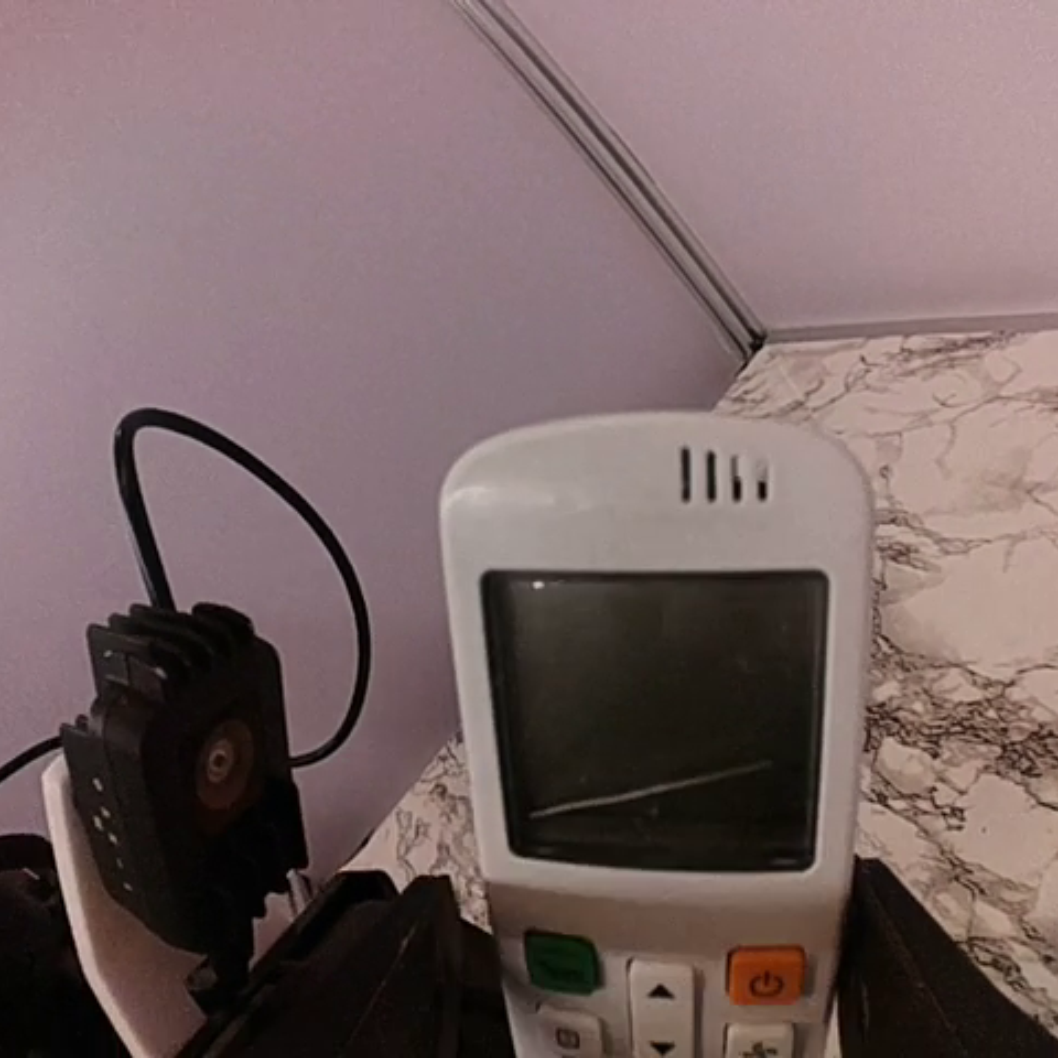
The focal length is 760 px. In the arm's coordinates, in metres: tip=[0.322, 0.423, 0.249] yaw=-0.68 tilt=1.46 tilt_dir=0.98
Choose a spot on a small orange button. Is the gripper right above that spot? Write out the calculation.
Small orange button: pixel (765, 975)
Going straight down, the gripper lands at: (649, 903)
Error right in the image ≈ 0.014 m
Error up in the image ≈ -0.013 m
Image right, in the arm's axes = (cos(yaw), sin(yaw)) = (cos(-0.68), sin(-0.68)) = (0.778, -0.629)
Image up, in the arm's axes = (-sin(yaw), cos(yaw)) = (0.629, 0.778)
Move = error right × image right + error up × image up = 0.014 × (0.778, -0.629) + (-0.013) × (0.629, 0.778) = (0.003, -0.019) m
New position = tip + move = (0.322, 0.423) + (0.003, -0.019) = (0.325, 0.404) m
Distance to move = √(0.003² + (-0.019)²) = 0.019 m
Lined up (within 0.02 m)? 0.019 < 0.02, so yes
